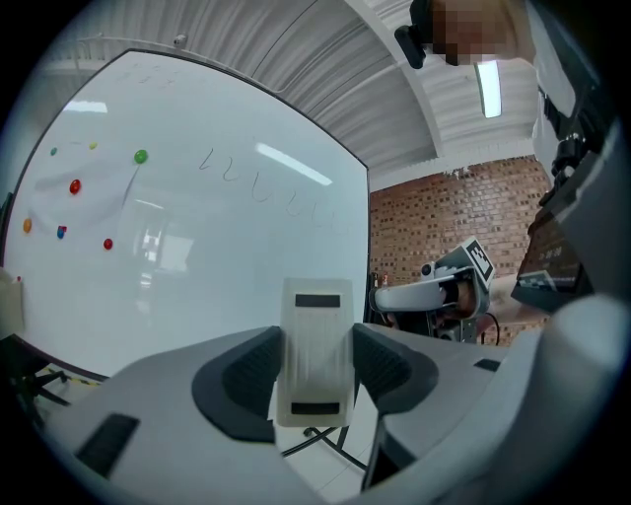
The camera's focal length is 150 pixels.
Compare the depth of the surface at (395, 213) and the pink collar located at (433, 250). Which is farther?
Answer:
Pink collar not found
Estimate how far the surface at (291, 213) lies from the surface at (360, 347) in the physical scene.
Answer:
14.7 in
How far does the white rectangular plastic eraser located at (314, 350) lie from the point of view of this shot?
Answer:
3.4 in
